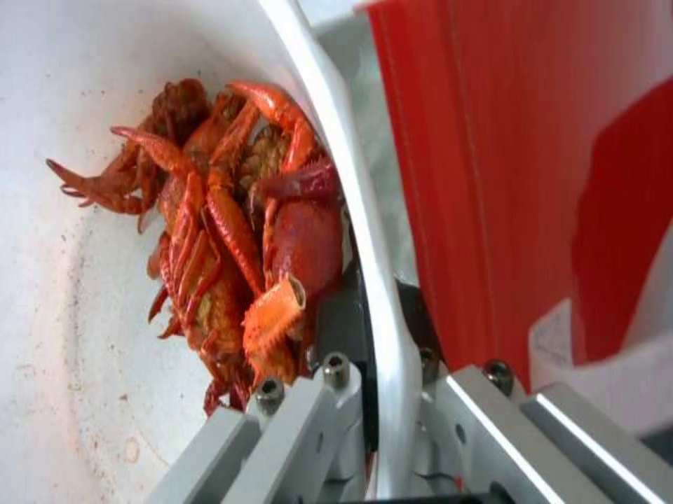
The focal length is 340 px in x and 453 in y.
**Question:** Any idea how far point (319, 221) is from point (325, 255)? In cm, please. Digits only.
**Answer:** 0.9

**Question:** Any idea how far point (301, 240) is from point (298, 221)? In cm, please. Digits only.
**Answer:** 0.5

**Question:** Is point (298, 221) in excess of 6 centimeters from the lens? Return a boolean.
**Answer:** true

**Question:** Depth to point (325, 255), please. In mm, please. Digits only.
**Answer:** 118

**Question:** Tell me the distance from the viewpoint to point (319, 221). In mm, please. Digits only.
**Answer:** 119

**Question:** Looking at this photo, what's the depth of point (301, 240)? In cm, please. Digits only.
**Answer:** 11.7

